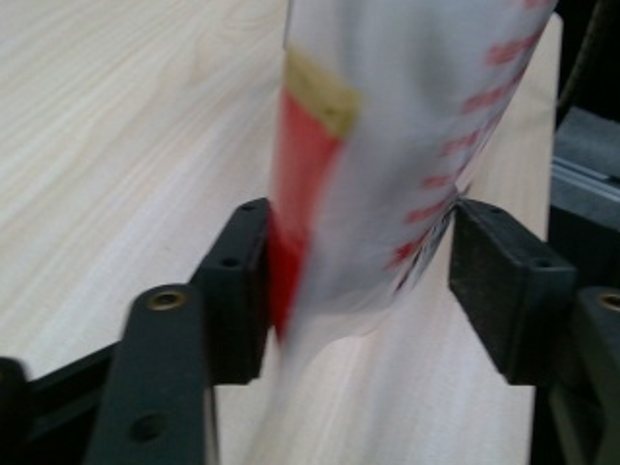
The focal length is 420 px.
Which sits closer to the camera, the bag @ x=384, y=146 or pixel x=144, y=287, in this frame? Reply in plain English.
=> Out of the bag @ x=384, y=146 and pixel x=144, y=287, closest to the camera is the bag @ x=384, y=146.
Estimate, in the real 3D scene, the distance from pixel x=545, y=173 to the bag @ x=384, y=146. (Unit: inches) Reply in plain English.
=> A string stretched from pixel x=545, y=173 to the bag @ x=384, y=146 would measure 9.6 inches.
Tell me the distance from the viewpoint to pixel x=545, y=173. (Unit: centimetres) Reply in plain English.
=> The distance from the camera to pixel x=545, y=173 is 27.1 centimetres.
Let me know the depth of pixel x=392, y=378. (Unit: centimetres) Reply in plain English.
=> The distance between the lens and pixel x=392, y=378 is 18.4 centimetres.
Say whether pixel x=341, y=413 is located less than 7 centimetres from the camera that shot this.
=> No
